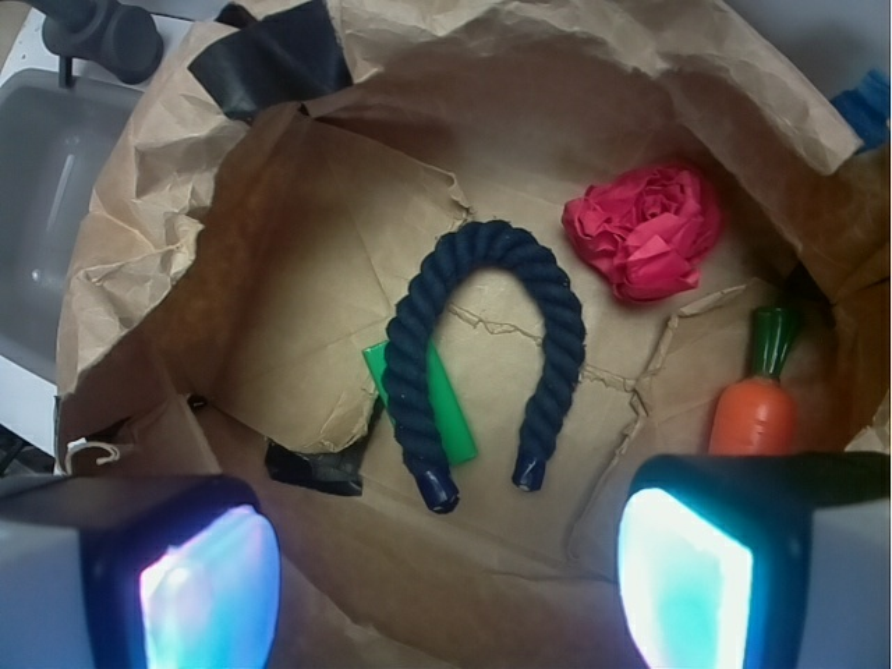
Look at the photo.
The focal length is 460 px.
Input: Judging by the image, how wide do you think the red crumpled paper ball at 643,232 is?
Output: 5.8 cm.
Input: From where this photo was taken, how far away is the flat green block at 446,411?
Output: 19.9 cm.
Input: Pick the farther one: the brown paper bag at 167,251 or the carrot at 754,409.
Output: The carrot.
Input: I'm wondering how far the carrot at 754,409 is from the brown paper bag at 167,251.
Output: 22.0 cm.
